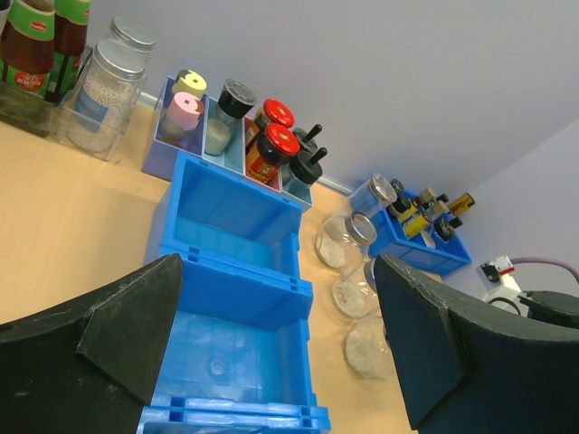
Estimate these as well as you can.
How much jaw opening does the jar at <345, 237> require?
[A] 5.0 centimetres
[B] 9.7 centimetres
[B]
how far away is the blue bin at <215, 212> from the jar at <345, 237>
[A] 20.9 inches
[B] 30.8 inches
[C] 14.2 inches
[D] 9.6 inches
[D]
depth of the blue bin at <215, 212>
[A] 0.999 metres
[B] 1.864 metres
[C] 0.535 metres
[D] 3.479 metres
[C]
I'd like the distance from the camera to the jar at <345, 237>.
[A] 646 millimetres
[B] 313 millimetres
[A]
